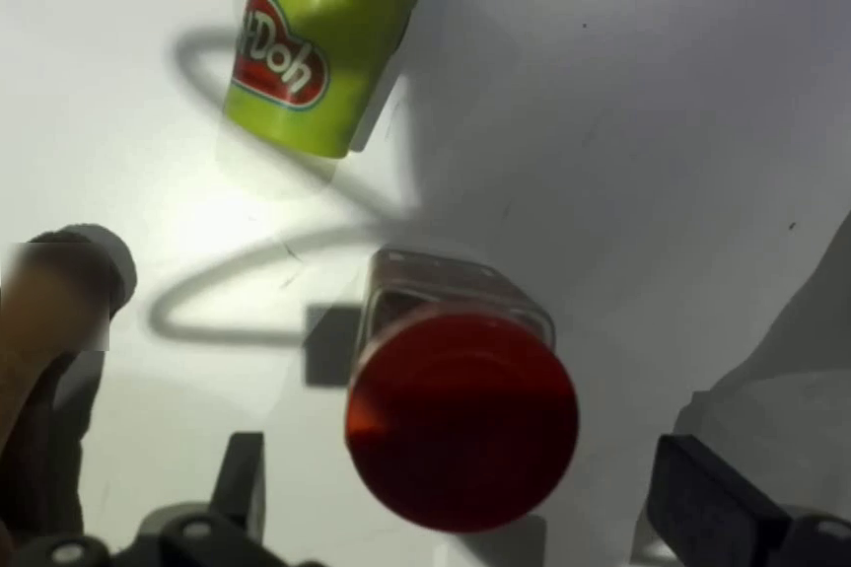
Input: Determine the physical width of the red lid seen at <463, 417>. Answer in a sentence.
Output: Edge to edge, the red lid seen at <463, 417> spans 42 millimeters.
